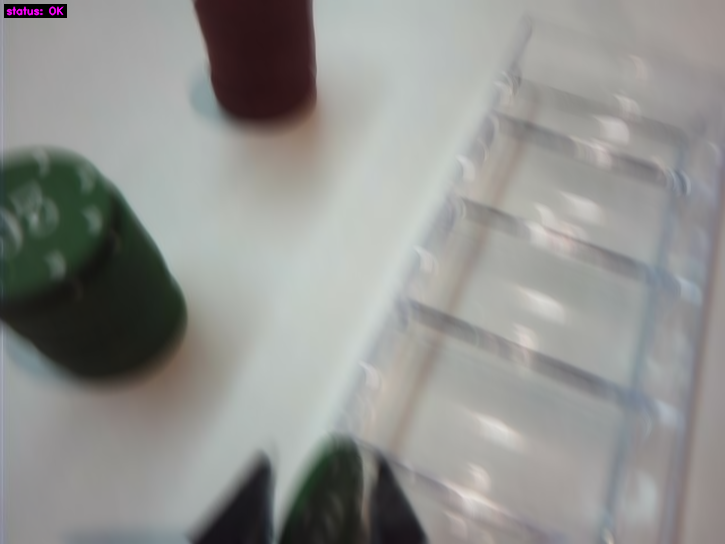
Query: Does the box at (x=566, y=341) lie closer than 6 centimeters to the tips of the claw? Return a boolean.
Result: false
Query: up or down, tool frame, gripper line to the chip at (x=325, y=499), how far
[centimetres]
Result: 1.3 centimeters down in the tool frame.
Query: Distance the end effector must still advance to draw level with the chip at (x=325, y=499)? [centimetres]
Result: 0.6 centimeters.
